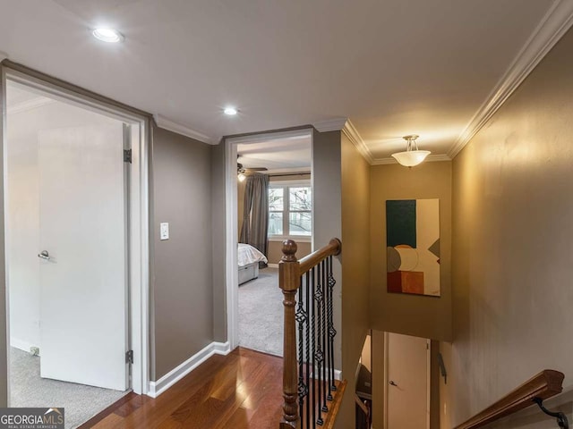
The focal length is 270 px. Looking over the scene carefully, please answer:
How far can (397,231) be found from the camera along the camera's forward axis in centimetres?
375

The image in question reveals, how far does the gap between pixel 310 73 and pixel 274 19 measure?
1.44 feet

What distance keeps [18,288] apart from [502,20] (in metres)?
4.28

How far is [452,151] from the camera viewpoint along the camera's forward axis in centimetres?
325

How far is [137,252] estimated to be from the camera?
6.60 ft

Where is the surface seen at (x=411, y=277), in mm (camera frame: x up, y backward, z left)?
(-872, -3717, -1725)

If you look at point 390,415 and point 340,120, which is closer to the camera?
point 340,120

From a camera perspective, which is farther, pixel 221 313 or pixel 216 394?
pixel 221 313

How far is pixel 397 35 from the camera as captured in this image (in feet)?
3.67

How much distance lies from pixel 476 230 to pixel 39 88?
3.11 m

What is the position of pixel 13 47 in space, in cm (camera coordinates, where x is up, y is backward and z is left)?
(74, -119, 120)

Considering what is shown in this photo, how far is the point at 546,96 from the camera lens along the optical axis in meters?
1.16

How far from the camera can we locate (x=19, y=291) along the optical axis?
2779mm

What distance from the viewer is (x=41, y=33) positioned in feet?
3.59

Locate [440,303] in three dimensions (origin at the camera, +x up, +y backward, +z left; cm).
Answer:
(-120, -361, -207)

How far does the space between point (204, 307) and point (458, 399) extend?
2.86m

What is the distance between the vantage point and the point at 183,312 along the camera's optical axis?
92.4 inches

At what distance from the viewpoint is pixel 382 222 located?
3842mm

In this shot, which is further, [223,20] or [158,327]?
[158,327]

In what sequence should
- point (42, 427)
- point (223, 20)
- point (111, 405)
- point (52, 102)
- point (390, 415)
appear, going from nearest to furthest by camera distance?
point (223, 20) < point (42, 427) < point (111, 405) < point (52, 102) < point (390, 415)

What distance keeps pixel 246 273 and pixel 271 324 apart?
6.77 feet

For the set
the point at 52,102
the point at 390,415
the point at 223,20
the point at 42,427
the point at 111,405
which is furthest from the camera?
the point at 390,415

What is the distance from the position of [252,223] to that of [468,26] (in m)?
5.90
